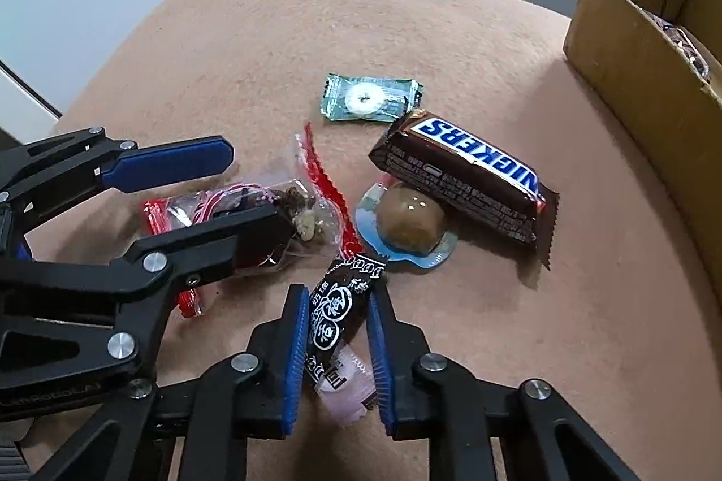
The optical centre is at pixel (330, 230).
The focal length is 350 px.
Relative to the camera, what is the 3D location of the pink wrapper? Give three values in centimeters along the axes x right, y down, z forward.
[0.5, 6.2, 10.8]

Locate the round brown candy in 3D relative to the camera. Output x, y, z in centimeters, where the axes are x right, y down, z forward.
[2.6, 0.6, 11.8]

